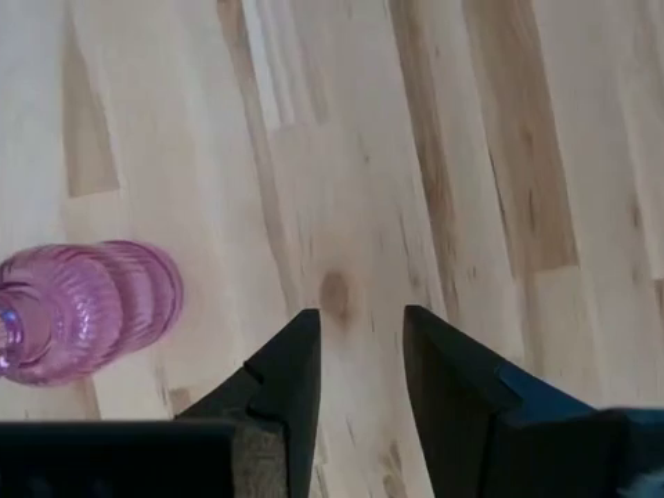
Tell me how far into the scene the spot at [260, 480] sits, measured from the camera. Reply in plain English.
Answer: The spot at [260, 480] has a depth from the camera of 0.045 meters.
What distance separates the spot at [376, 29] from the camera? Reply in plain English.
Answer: The z-distance from the camera to the spot at [376, 29] is 0.277 meters.
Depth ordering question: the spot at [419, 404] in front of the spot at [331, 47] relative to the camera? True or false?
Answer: True.
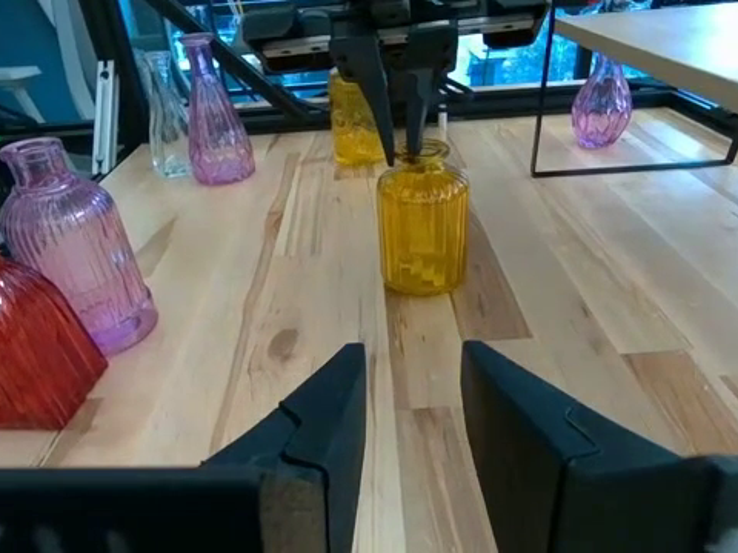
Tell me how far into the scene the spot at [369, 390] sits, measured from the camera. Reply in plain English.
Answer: The spot at [369, 390] has a depth from the camera of 0.277 meters.
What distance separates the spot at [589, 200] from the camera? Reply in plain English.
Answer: The z-distance from the camera to the spot at [589, 200] is 0.458 meters.
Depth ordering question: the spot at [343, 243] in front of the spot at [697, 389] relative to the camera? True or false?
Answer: False.
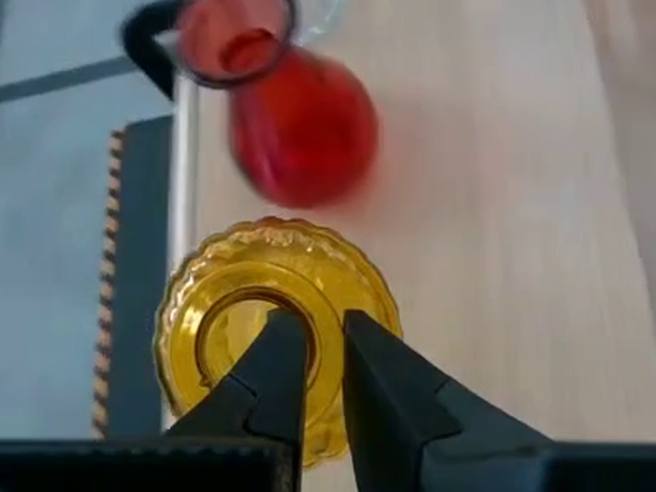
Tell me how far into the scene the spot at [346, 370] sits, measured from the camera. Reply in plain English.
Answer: The spot at [346, 370] has a depth from the camera of 0.098 meters.
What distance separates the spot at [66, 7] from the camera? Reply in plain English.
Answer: The z-distance from the camera to the spot at [66, 7] is 1.703 meters.
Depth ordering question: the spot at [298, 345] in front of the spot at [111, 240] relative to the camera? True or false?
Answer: True.
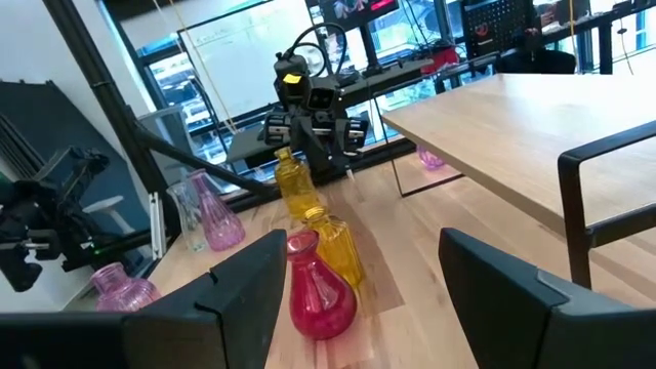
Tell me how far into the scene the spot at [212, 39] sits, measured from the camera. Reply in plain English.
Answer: The spot at [212, 39] has a depth from the camera of 2.936 meters.
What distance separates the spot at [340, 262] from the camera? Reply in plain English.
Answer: The z-distance from the camera to the spot at [340, 262] is 0.377 meters.
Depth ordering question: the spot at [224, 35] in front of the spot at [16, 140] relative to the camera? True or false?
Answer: False.
